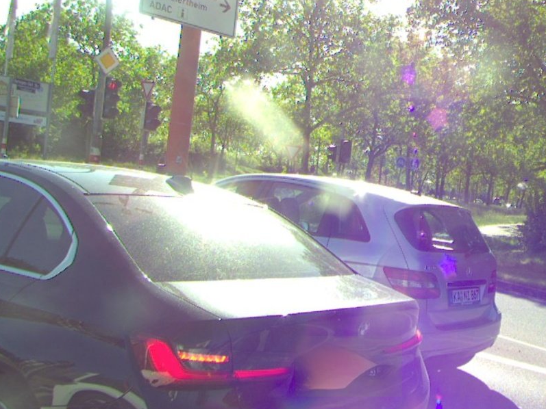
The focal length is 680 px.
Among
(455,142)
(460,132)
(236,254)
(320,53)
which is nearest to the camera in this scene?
(236,254)

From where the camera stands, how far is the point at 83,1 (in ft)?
141

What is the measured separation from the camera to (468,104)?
101 ft

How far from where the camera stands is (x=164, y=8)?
44.0 ft

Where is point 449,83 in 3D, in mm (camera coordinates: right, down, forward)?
(7742, -5181, 28906)

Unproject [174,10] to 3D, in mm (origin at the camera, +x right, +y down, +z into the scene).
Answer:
(-1788, -3551, 13508)

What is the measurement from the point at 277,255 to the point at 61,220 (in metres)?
0.90

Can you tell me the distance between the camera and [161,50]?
80.1 meters

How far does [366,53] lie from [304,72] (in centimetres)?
328

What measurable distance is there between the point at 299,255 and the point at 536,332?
644 centimetres

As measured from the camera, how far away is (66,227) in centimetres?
287

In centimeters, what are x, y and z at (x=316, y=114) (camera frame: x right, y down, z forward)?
(223, -435, 3417)

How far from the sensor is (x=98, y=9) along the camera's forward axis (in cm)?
4285

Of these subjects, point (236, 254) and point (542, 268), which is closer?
point (236, 254)

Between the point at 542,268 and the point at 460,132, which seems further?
the point at 460,132

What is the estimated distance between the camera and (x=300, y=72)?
112ft

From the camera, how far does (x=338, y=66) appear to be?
34.0m

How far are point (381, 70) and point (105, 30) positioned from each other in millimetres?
17265

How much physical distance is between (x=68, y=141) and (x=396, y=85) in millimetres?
55305

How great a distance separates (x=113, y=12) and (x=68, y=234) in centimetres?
4234

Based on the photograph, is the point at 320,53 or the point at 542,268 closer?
the point at 542,268

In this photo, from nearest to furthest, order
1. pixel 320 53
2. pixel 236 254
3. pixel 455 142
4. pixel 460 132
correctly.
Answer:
1. pixel 236 254
2. pixel 460 132
3. pixel 455 142
4. pixel 320 53

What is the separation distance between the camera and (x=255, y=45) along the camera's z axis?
35.1 m
